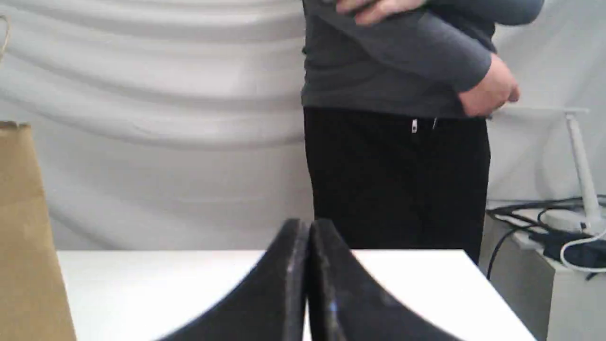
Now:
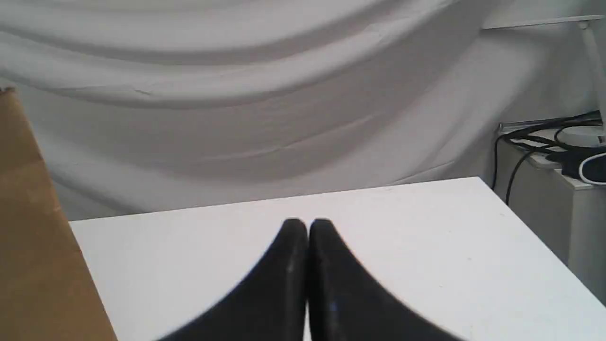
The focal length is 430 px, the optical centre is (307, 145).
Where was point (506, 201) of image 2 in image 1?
[488, 278]
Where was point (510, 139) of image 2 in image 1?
[495, 214]
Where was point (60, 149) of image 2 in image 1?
[49, 176]
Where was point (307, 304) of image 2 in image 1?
on the gripper
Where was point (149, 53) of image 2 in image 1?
[154, 92]
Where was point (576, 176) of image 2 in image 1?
[558, 259]
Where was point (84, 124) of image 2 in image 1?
[77, 154]
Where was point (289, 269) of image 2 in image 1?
on the gripper
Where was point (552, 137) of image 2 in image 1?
[535, 217]
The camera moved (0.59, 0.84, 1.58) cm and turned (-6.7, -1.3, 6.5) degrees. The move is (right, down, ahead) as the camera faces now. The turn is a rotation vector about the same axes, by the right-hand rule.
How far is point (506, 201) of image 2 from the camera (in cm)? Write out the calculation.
Same point in image 1: (488, 278)
Lens distortion: small
With the camera's turn undone = (488, 278) rotated by (6.7, 1.3, -6.5) degrees = (506, 204)
Shift in y = 204 - 201 = 3 px, too small to triangulate
Depth by eye ≈ 121.1 cm
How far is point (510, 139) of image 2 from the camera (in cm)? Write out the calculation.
Same point in image 1: (495, 214)
Lens distortion: small
With the camera's turn undone = (495, 214) rotated by (6.7, 1.3, -6.5) degrees = (509, 141)
Shift in y = 141 - 139 = 2 px, too small to triangulate
Depth by eye ≈ 118.9 cm
